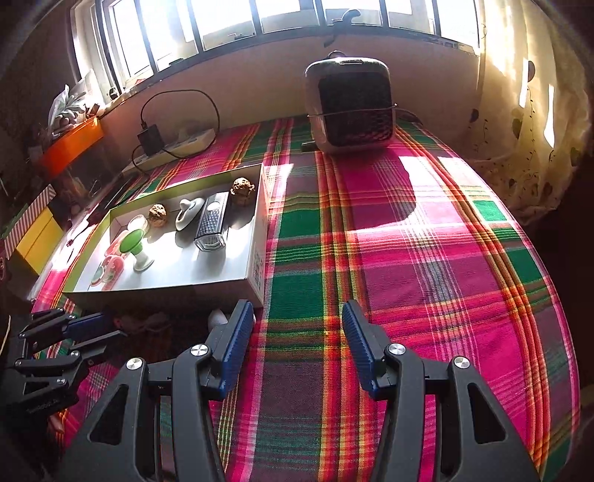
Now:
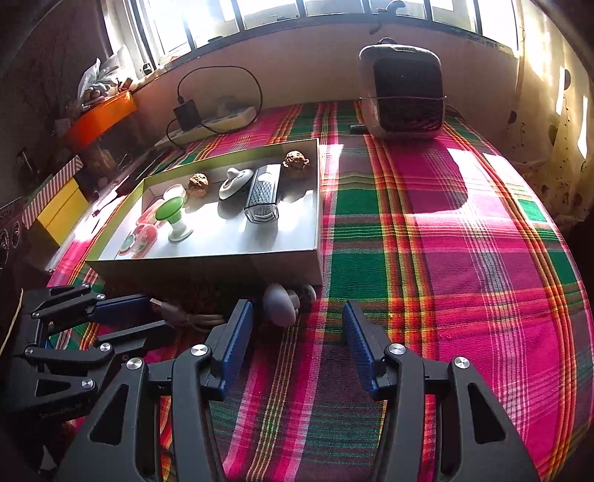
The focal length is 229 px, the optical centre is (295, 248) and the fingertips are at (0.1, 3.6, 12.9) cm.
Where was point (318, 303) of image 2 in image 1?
[258, 324]
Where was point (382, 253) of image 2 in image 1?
[320, 273]
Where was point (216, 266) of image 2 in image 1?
[172, 296]
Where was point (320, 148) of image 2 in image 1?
[270, 171]
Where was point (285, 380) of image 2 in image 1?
[233, 395]
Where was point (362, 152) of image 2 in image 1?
[310, 170]
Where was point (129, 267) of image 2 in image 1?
[100, 298]
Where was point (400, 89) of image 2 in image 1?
[347, 104]
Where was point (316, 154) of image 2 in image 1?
[259, 179]
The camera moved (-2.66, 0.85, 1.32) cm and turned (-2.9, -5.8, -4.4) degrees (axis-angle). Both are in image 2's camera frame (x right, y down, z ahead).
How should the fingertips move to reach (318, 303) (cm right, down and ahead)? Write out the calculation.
In image 1: (258, 324)
Lens distortion: small
Without the rotation = (258, 324) rotated by (2.9, 5.8, 4.4) degrees = (277, 308)
Shift in x = 277 - 318 = -41 px
Pixels from centre = 277 - 295 = -18 px
Depth = (focal length * move right - pixels from centre * move ahead) / shift = (229 * (-2.66) - (-18) * 1.32) / (-41) = (-609.14 - (-23.76)) / (-41) = -585.38 / (-41) = 14.3 cm
Right of the camera = (x - centre x) * depth / focal length = (318 - 295) * 14.3 / 229 = 1.4 cm
Down from the camera = (y - centre y) * depth / focal length = (303 - 248) * 14.3 / 229 = 3.4 cm
Offset = (right, down, depth) - fingertips = (1.4, 3.4, 14.3) - (0.1, 3.6, 12.9) = (1.3, -0.2, 1.4) cm
Would closing now pinch that exact spot? maybe
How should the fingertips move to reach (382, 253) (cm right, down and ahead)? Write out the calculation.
In image 1: (320, 273)
Lens distortion: too large to triangulate
Depth ~ 15.1 cm
Right of the camera ~ 6.0 cm
Down from the camera ~ 0.3 cm
Offset = (right, down, depth) - fingertips = (6.0, 0.3, 15.1) - (0.1, 3.6, 12.9) = (5.9, -3.3, 2.2) cm
Would closing now pinch that exact spot? no
